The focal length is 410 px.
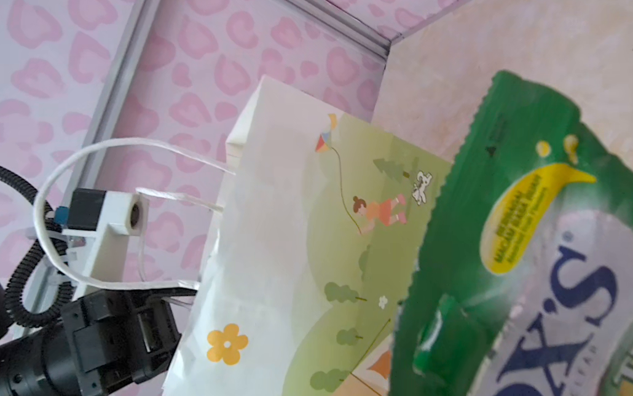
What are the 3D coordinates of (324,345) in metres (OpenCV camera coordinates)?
(0.008, 0.094, 0.284)

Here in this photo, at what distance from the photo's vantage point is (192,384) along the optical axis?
0.265 m

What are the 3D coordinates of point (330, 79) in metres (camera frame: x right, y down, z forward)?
(0.036, -0.220, 0.825)

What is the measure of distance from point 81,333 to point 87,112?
1.541 ft

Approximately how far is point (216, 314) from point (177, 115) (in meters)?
0.540

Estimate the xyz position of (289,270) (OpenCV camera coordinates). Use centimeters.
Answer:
(-1.5, 4.4, 27.8)

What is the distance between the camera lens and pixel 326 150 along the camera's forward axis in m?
0.298

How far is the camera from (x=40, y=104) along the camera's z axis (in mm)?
681

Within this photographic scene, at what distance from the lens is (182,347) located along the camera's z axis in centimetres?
26.7

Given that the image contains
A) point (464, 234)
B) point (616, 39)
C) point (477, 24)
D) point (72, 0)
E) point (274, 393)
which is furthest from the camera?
point (72, 0)

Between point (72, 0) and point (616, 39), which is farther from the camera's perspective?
point (72, 0)

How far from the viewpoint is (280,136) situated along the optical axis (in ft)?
0.940

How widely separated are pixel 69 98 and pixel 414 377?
0.734m

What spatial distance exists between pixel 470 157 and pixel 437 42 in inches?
23.10

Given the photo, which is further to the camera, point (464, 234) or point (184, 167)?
point (184, 167)

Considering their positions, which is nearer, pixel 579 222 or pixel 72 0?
pixel 579 222

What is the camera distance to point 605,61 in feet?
1.092

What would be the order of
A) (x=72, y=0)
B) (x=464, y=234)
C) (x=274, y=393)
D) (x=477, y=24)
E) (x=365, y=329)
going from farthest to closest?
(x=72, y=0), (x=477, y=24), (x=365, y=329), (x=274, y=393), (x=464, y=234)

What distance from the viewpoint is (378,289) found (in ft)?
0.995

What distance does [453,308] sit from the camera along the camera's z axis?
90 millimetres

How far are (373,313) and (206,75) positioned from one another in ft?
1.887

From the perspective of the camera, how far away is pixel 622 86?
31.2 centimetres

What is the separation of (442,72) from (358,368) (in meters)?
0.433
